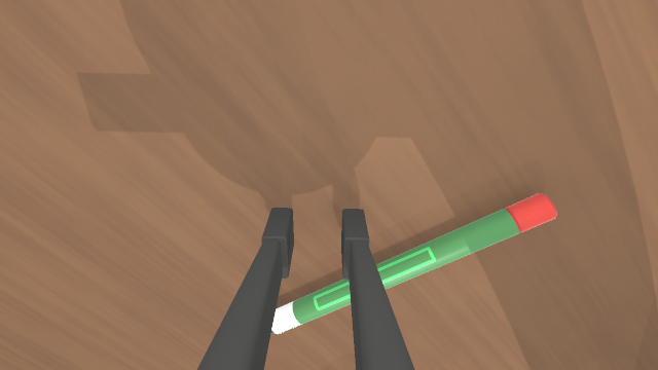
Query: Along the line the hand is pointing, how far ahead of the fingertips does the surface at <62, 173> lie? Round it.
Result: I'd say 1 centimetre.
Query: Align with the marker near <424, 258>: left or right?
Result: right
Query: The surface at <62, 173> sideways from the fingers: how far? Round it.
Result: For the surface at <62, 173>: 10 centimetres left.
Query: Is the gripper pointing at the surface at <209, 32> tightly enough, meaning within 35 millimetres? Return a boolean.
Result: False
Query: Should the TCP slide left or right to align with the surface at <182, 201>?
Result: The answer is left.
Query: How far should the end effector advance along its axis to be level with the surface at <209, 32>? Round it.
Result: It's 1 centimetre.
